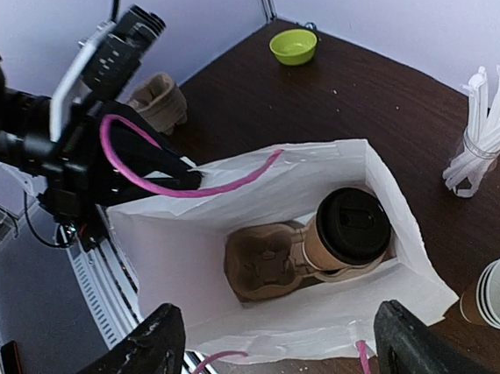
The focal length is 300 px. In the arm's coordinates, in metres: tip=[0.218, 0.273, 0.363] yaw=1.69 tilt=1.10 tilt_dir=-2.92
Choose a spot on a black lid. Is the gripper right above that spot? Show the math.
Black lid: pixel (353, 221)
Where the gripper would land: (330, 351)
Error right in the image ≈ 0.043 m
Error up in the image ≈ 0.126 m
Image right, in the arm's axes = (cos(yaw), sin(yaw)) = (cos(1.69), sin(1.69)) = (-0.119, 0.993)
Image up, in the arm's axes = (-sin(yaw), cos(yaw)) = (-0.993, -0.119)
Move = error right × image right + error up × image up = 0.043 × (-0.119, 0.993) + 0.126 × (-0.993, -0.119) = (-0.130, 0.028) m
Target = tip + move = (0.218, 0.273) + (-0.130, 0.028) = (0.088, 0.301) m
Distance to move = √((-0.130)² + 0.028²) = 0.133 m
Lined up (within 0.02 m)? 0.133 ≥ 0.02, so no
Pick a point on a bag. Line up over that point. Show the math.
Bag: pixel (171, 238)
Where the gripper would land: (330, 351)
Error right in the image ≈ -0.129 m
Error up in the image ≈ 0.097 m
Image right, in the arm's axes = (cos(yaw), sin(yaw)) = (cos(1.69), sin(1.69)) = (-0.119, 0.993)
Image up, in the arm's axes = (-sin(yaw), cos(yaw)) = (-0.993, -0.119)
Move = error right × image right + error up × image up = -0.129 × (-0.119, 0.993) + 0.097 × (-0.993, -0.119) = (-0.081, -0.140) m
Target = tip + move = (0.218, 0.273) + (-0.081, -0.140) = (0.137, 0.133) m
Distance to move = √((-0.081)² + (-0.140)²) = 0.162 m
Lined up before moving (within 0.02 m)? 0.162 ≥ 0.02, so no
